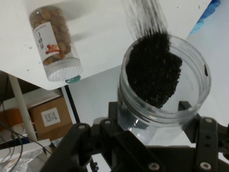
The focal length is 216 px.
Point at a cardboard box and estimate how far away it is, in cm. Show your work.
Pixel: (50, 116)
Edge pixels: (46, 103), (57, 138)
Size in the image = √((57 - 46)² + (138 - 103)²) = 37 px
Actual size ≈ 24.0 cm
Distance = focal length × actual size / size in the image = 216 × 24.0 / 37 = 140.1 cm
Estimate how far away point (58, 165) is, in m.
0.101
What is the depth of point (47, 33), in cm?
37.2
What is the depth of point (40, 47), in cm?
37.7
